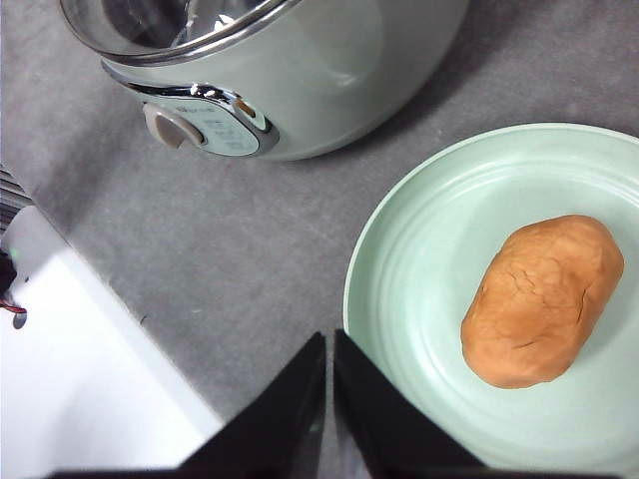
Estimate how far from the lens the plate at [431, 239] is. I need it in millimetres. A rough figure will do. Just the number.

280

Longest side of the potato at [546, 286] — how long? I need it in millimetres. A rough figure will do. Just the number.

90

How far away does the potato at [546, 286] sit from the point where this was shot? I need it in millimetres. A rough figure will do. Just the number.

198

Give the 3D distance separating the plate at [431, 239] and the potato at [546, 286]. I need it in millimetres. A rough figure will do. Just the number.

90

